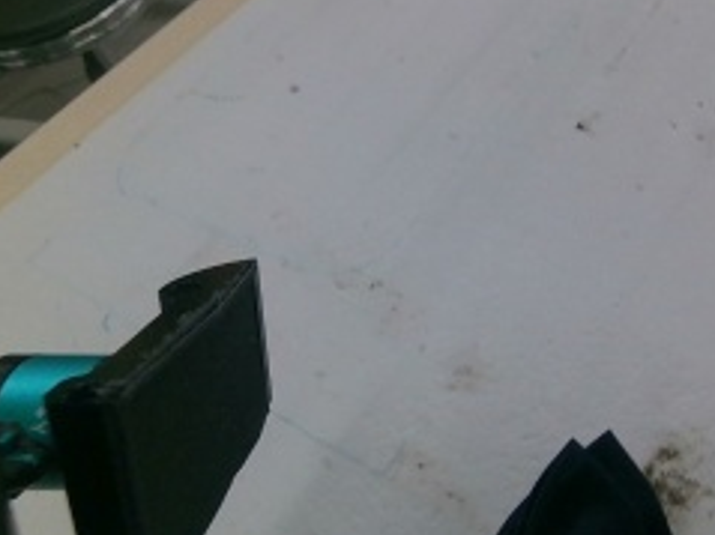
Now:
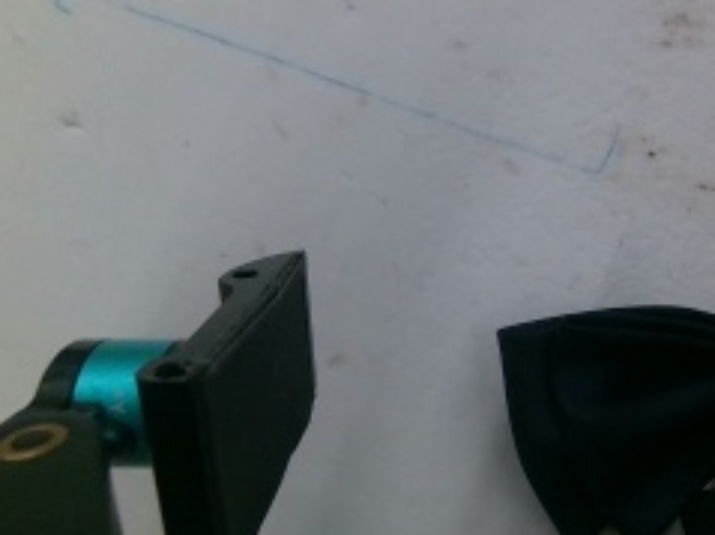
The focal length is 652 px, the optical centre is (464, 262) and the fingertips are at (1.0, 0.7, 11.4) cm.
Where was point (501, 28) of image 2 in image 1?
[349, 366]
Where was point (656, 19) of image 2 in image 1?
[450, 369]
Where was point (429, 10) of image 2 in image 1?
[309, 349]
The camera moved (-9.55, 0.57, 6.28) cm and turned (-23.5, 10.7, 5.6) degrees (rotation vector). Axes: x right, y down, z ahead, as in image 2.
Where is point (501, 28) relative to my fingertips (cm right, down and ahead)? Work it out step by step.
Match in image 1: (349, 366)
Lens distortion: small
Without the rotation = (349, 366) rotated by (23.5, -10.7, -5.6) degrees = (211, 110)
Shift in x = 211 − 501 = -290 px
Pixels from centre = 211 − 464 = -253 px
Depth = (focal length × move right − pixels from centre × move ahead) / shift = (652 × (-9.55) − (-253) × 6.28) / (-290) = (-6226.6 − (-1588.84)) / (-290) = -4637.76 / (-290) = 16.0 cm
Right of the camera = (x − centre x) × depth / focal length = (501 − 464) × 16.0 / 652 = 0.9 cm
Down from the camera = (y − centre y) × depth / focal length = (28 − 262) × 16.0 / 652 = -5.7 cm
Offset = (right, down, depth) − fingertips = (0.9, -5.7, 16.0) − (1.0, 0.7, 11.4) = (-0.1, -6.4, 4.6) cm
Between the fingers? no
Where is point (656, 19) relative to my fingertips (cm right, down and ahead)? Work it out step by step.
Match in image 1: (450, 369)
Lens distortion: small
Without the rotation = (450, 369) rotated by (23.5, -10.7, -5.6) degrees = (321, 103)
Shift in x = 321 − 656 = -335 px
Pixels from centre = 321 − 464 = -143 px
Depth = (focal length × move right − pixels from centre × move ahead) / shift = (652 × (-9.55) − (-143) × 6.28) / (-335) = (-6226.6 − (-898.04)) / (-335) = -5328.56 / (-335) = 15.9 cm
Right of the camera = (x − centre x) × depth / focal length = (656 − 464) × 15.9 / 652 = 4.7 cm
Down from the camera = (y − centre y) × depth / focal length = (19 − 262) × 15.9 / 652 = -5.9 cm
Offset = (right, down, depth) − fingertips = (4.7, -5.9, 15.9) − (1.0, 0.7, 11.4) = (3.7, -6.6, 4.5) cm
Between the fingers? no
